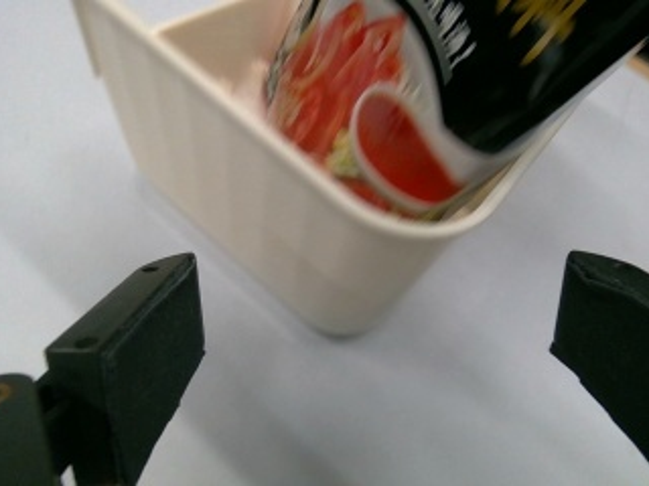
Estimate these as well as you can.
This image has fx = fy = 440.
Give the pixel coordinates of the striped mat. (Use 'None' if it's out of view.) None
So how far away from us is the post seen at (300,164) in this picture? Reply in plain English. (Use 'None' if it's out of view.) None
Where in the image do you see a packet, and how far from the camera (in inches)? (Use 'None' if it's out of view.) (439,92), 4.2in
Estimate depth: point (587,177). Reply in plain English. The scene depth at point (587,177) is 10.5in.
